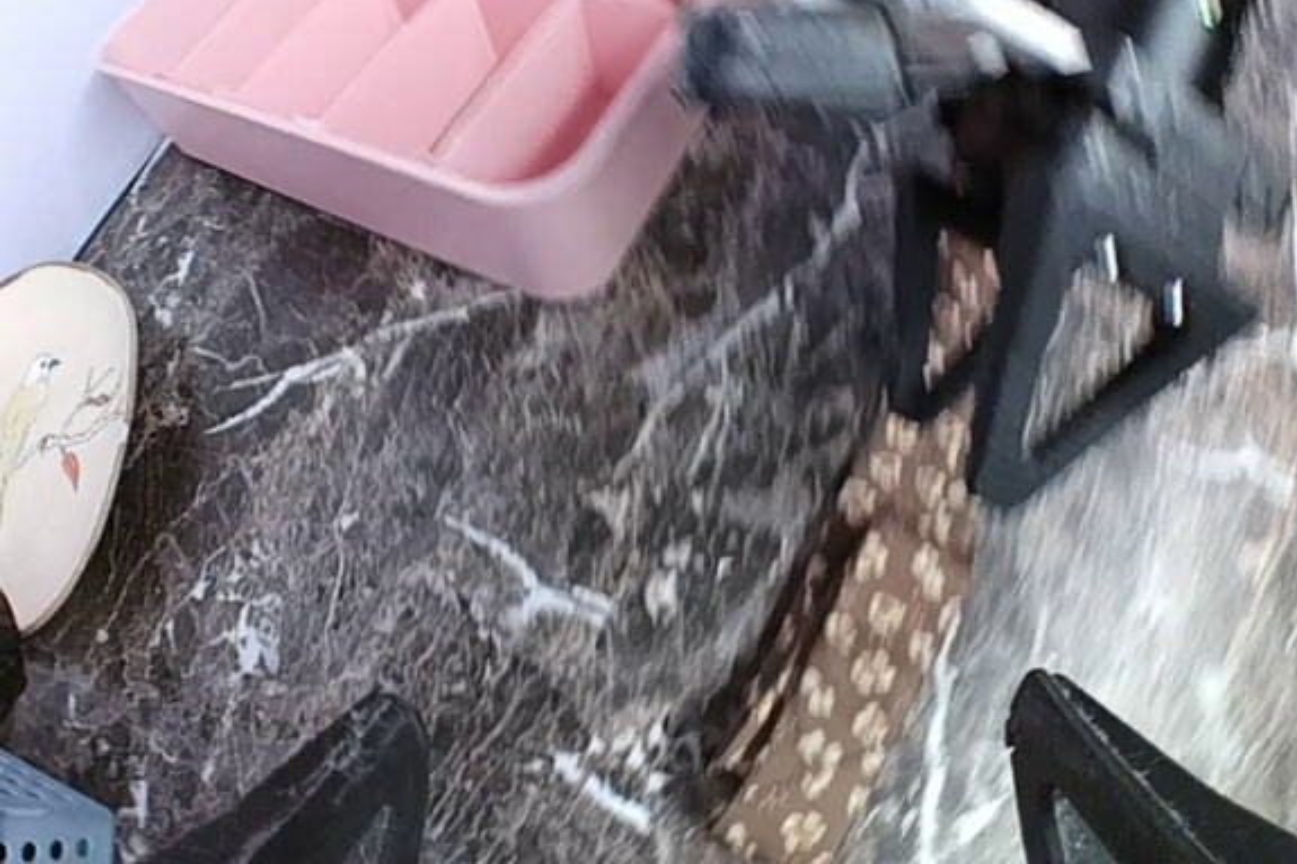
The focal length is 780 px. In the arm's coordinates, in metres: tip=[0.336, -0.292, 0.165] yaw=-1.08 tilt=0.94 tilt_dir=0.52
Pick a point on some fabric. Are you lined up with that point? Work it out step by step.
Fabric: at (874, 610)
Spot straight below the gripper: (741, 730)
Error right in the image: about 0.041 m
Error up in the image: about 0.034 m
Image right, in the arm's axes = (cos(yaw), sin(yaw)) = (cos(-1.08), sin(-1.08)) = (0.471, -0.882)
Image up, in the arm's axes = (-sin(yaw), cos(yaw)) = (0.882, 0.471)
Move = error right * image right + error up * image up = 0.041 * (0.471, -0.882) + 0.034 * (0.882, 0.471) = (0.049, -0.020) m
Target = tip + move = (0.336, -0.292) + (0.049, -0.020) = (0.385, -0.312) m
Distance to move = sqrt(0.049^2 + (-0.020)^2) = 0.053 m
Lined up (within 0.02 m)? 0.053 >= 0.02, so no
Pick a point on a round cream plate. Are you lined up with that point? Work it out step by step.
Round cream plate: at (68, 321)
Spot straight below the gripper: (741, 730)
Error right in the image: about -0.326 m
Error up in the image: about 0.154 m
Image right, in the arm's axes = (cos(yaw), sin(yaw)) = (cos(-1.08), sin(-1.08)) = (0.471, -0.882)
Image up, in the arm's axes = (-sin(yaw), cos(yaw)) = (0.882, 0.471)
Move = error right * image right + error up * image up = -0.326 * (0.471, -0.882) + 0.154 * (0.882, 0.471) = (-0.018, 0.360) m
Target = tip + move = (0.336, -0.292) + (-0.018, 0.360) = (0.318, 0.068) m
Distance to move = sqrt((-0.018)^2 + 0.360^2) = 0.360 m
Lined up (within 0.02 m)? 0.360 >= 0.02, so no
